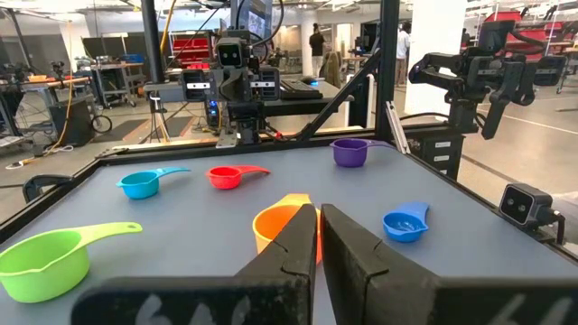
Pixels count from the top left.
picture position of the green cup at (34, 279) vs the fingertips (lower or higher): Lower
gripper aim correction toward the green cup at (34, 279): Left: 27.1cm; down: 15.3cm
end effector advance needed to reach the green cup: 13.9cm
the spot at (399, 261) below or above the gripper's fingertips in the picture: Below
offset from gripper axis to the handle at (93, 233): Left: 25.0cm; down: 14.1cm
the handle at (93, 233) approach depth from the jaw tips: 20.3cm
